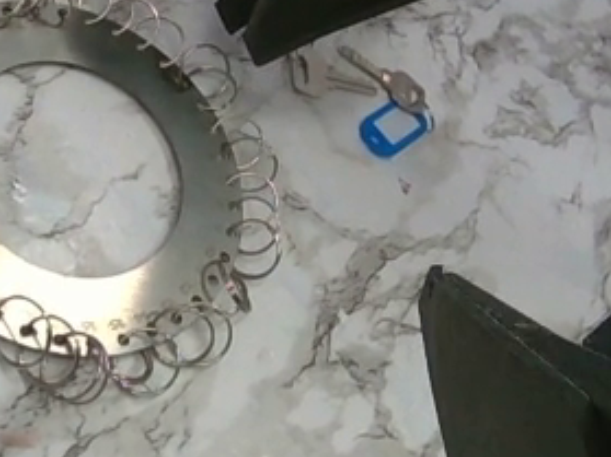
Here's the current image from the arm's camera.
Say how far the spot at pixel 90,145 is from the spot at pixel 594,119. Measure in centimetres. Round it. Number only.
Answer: 34
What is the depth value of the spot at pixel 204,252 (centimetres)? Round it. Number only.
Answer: 33
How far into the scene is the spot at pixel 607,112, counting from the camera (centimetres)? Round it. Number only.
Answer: 55
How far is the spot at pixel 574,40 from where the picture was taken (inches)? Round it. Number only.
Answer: 22
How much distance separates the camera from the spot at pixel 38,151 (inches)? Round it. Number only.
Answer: 12
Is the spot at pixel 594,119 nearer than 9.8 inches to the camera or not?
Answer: No.
